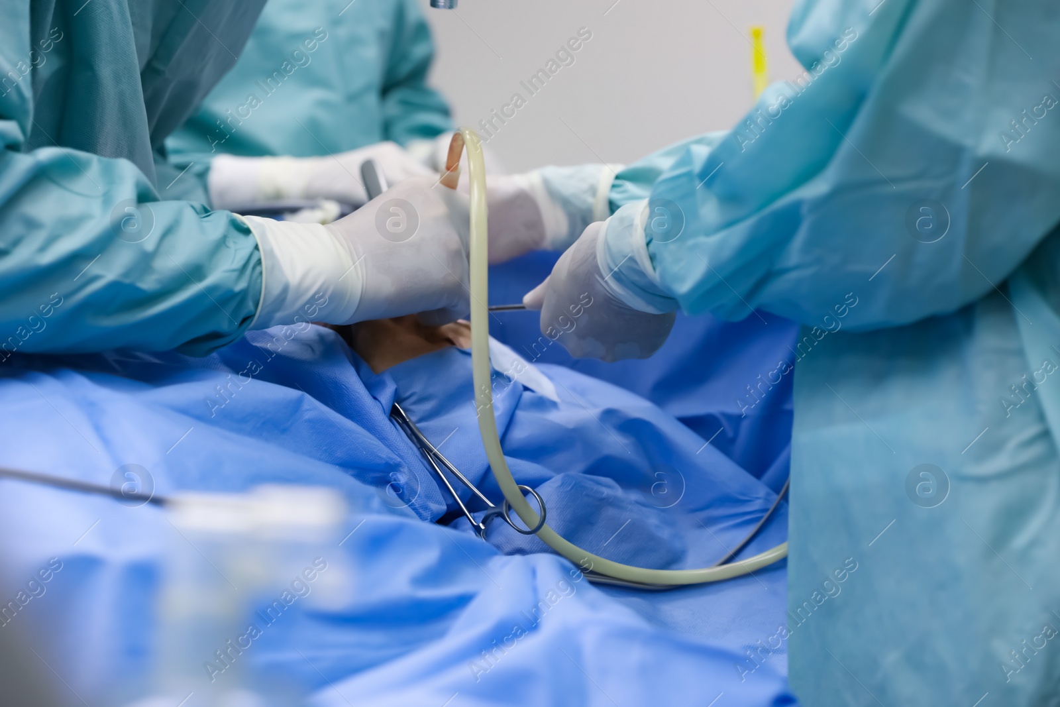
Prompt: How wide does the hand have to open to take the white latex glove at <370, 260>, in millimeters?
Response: 85 millimeters.

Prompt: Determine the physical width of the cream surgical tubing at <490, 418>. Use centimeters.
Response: 1.2 centimeters.

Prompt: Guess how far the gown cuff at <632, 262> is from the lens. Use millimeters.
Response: 774 millimeters.

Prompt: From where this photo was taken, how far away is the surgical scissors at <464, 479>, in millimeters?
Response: 836 millimeters.

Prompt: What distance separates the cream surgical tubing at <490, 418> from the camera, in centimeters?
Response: 77.5 centimeters.

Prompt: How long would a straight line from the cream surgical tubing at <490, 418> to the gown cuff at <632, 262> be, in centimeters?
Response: 14.5 centimeters.

